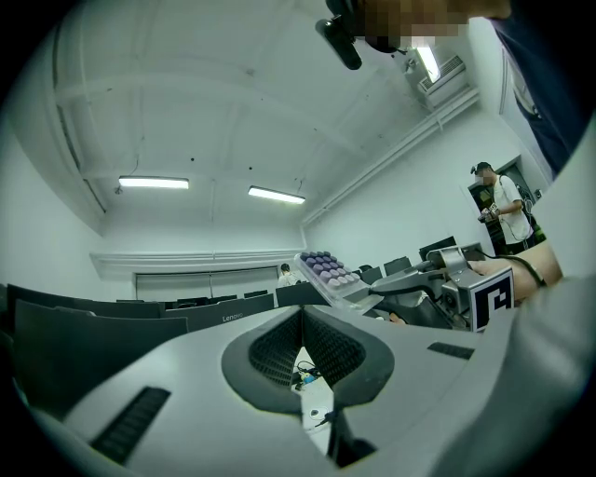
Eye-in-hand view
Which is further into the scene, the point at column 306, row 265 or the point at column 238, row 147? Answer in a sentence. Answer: The point at column 238, row 147 is more distant.
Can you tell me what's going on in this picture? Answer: A fisheye view over a gripper's dark, textured jaws shows a white-walled room with rows of black monitors, a purple-and-white studded object, and people around, including one leaning in close at the upper right.
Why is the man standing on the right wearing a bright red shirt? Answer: His shirt is white, not red.
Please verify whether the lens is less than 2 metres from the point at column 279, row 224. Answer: No.
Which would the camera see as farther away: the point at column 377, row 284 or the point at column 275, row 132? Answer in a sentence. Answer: It would be the point at column 275, row 132.
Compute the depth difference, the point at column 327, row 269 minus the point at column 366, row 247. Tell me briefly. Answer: -2.47 metres, approximately.
